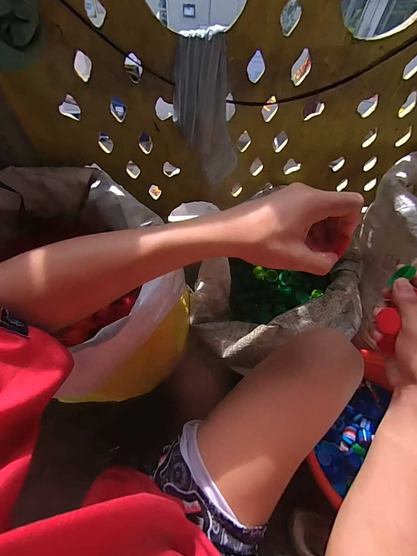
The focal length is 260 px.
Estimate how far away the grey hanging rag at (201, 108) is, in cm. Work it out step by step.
Edges: (199, 36), (213, 185)
Actual size: about 28.5 cm
Size in the image = sqrt((213 - 199)^2 + (185 - 36)^2) = 150 px
Distance from the camera = focal length * actual size / size in the image = 260 * 28.5 / 150 = 49.4 cm
